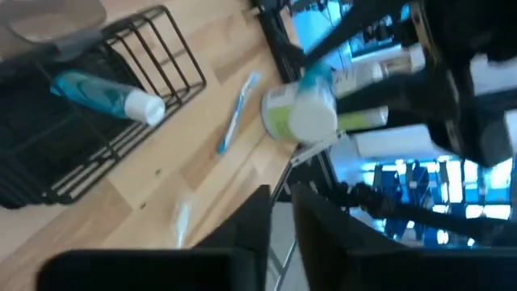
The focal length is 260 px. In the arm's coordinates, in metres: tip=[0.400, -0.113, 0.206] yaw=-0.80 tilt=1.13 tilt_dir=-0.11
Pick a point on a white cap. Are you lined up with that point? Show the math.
White cap: pixel (144, 106)
Spot straight below the gripper: (55, 206)
Gap right in the picture: about 0.009 m
Gap up in the picture: about 0.072 m
Picture right, in the arm's axes = (cos(yaw), sin(yaw)) = (cos(-0.80), sin(-0.80)) = (0.697, -0.717)
Picture up, in the arm's axes = (-sin(yaw), cos(yaw)) = (0.717, 0.697)
Move = gap right * picture right + gap up * picture up = 0.009 * (0.697, -0.717) + 0.072 * (0.717, 0.697) = (0.058, 0.044) m
New position = tip + move = (0.400, -0.113) + (0.058, 0.044) = (0.458, -0.069) m
Length of the move = sqrt(0.058^2 + 0.044^2) = 0.073 m
Lined up (within 0.02 m)? 0.073 >= 0.02, so no
